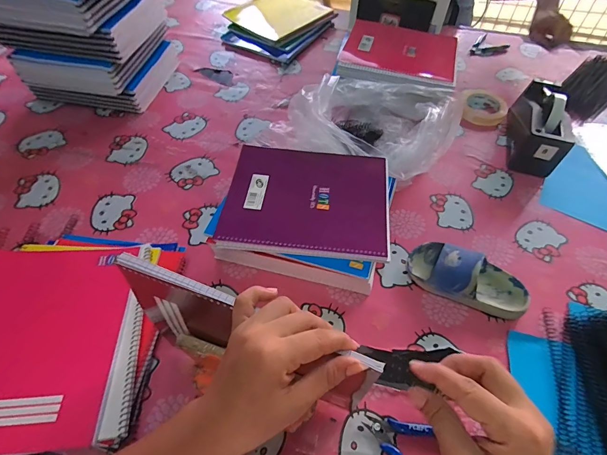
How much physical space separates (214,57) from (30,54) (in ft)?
1.262

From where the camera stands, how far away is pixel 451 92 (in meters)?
0.660

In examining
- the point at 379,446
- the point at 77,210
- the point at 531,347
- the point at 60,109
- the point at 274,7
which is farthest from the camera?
the point at 274,7

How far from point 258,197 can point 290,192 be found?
51 millimetres

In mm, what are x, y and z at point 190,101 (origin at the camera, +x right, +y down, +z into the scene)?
(-257, -286, 786)

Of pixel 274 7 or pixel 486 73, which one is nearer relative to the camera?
pixel 486 73

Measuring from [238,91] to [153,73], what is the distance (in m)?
0.187

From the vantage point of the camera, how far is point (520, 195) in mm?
634

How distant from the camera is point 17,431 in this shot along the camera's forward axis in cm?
38.4

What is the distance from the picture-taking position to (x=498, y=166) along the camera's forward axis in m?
0.684

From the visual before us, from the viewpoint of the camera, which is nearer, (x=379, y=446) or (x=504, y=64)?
(x=379, y=446)

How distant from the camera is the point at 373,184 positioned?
552 millimetres

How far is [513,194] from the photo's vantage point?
0.634 metres

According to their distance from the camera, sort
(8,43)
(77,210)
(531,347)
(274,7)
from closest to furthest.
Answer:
1. (531,347)
2. (77,210)
3. (8,43)
4. (274,7)

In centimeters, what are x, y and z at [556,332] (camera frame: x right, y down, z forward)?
(36.6, 15.2, 48.0)

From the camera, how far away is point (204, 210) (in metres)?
0.605

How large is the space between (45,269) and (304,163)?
404mm

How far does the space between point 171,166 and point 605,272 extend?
78.2 centimetres

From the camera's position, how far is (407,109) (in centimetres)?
68.4

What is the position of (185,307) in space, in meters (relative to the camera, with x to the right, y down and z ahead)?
(-0.165, 0.112, 0.483)

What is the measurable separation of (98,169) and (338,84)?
1.625ft

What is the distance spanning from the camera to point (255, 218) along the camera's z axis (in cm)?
51.1

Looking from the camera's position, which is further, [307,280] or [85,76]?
[85,76]
